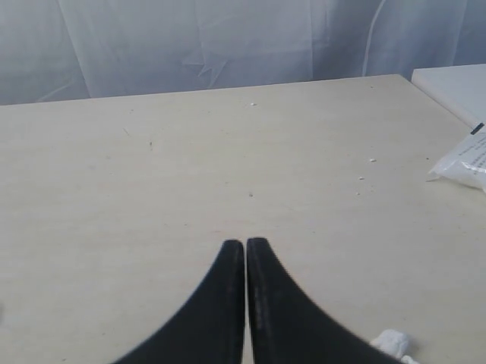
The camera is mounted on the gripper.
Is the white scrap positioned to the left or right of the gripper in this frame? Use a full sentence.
To reach the white scrap, the hand has to go right.
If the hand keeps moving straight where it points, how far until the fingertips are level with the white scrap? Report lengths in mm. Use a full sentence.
Depth-wise, along the approach, the white scrap lies in front of the fingers by 98 millimeters.
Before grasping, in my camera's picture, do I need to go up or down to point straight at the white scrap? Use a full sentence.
In the camera picture, the jaws need to travel toward the white scrap by going down.
